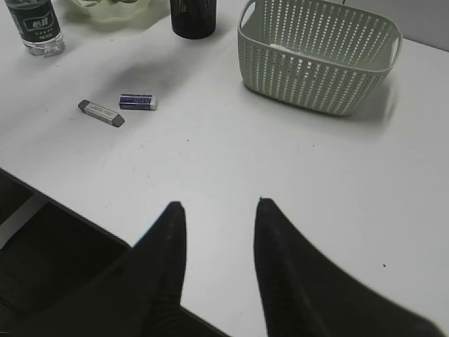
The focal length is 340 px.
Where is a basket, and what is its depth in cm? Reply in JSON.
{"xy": [332, 43], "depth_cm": 54.4}
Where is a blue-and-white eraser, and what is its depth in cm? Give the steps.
Position in the image: (130, 102)
Endpoints: (119, 101), (156, 102)
Apparent size = sqrt((156 - 119)^2 + (102 - 101)^2) = 37 px
Actual size: about 5.0 cm
Distance = focal length * actual size / apparent size = 340 * 5.0 / 37 = 45.9 cm
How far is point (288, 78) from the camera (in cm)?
45.2
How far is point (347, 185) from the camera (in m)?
0.412
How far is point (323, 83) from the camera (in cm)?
43.9
